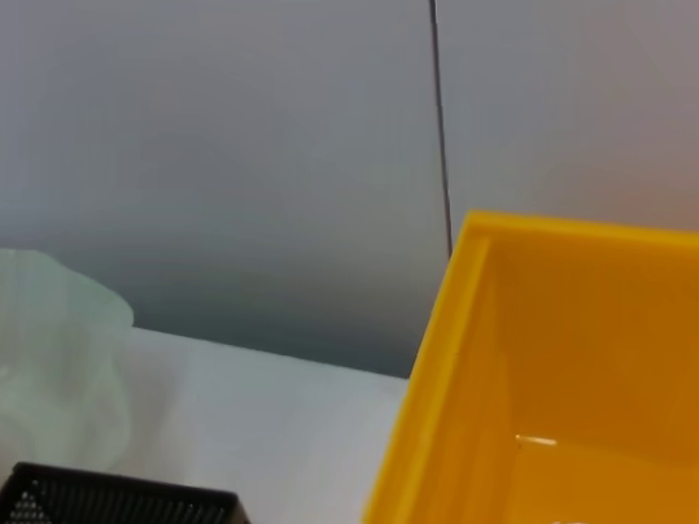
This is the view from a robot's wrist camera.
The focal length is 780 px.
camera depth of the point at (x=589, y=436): 323 mm
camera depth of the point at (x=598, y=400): 308 mm
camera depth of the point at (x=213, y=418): 373 mm
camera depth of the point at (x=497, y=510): 309 mm
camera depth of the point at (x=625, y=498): 311 mm
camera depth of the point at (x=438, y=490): 226 mm
